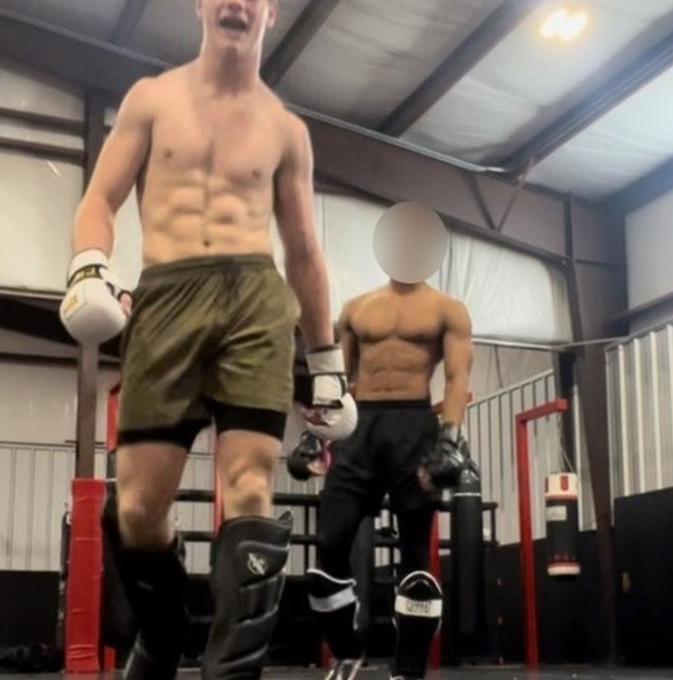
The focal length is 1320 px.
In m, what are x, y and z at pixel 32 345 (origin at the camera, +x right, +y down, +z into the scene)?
(-2.35, 0.04, 10.28)

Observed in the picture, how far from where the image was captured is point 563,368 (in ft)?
29.4

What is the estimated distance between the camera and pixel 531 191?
28.8 ft

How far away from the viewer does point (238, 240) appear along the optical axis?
6.84 feet

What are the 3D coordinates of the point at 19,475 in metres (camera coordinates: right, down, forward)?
(-2.34, 1.00, 9.85)

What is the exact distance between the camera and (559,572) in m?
7.04

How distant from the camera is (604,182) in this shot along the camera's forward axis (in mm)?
8704

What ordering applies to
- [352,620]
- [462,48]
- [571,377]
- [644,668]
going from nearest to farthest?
[352,620]
[644,668]
[462,48]
[571,377]

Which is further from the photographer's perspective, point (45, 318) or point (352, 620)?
point (45, 318)

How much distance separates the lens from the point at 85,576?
21.5 feet

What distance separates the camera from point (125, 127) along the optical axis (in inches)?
83.9

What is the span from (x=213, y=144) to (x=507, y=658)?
6.79 m

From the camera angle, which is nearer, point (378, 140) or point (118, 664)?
point (118, 664)

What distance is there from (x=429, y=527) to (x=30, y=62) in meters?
5.81

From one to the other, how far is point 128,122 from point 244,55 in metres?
0.22

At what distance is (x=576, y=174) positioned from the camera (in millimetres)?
8608

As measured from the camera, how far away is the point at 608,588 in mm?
8017

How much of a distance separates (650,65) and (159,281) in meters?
5.51

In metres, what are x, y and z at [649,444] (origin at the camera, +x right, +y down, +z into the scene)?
(1.94, 0.65, 8.14)

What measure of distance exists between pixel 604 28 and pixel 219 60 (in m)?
5.11

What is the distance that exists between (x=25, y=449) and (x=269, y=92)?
8.07m

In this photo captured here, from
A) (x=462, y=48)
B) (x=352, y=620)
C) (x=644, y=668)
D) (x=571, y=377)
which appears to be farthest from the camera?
(x=571, y=377)

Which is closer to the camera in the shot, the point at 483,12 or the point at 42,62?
the point at 483,12
